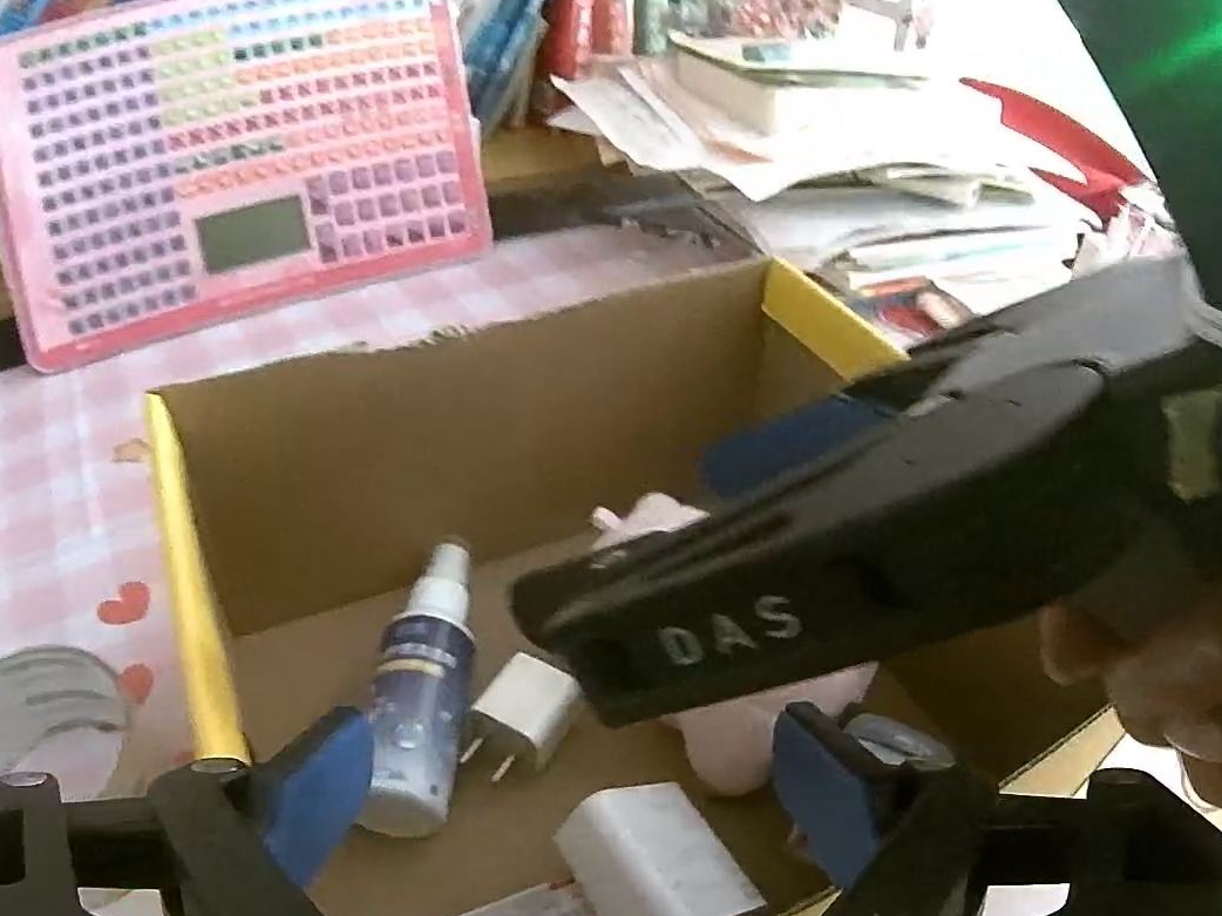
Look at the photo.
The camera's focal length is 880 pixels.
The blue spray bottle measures 1.3 in across.
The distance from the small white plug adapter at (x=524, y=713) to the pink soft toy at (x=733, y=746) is 2.7 in.
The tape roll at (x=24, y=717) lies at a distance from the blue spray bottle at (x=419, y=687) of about 6.1 in.
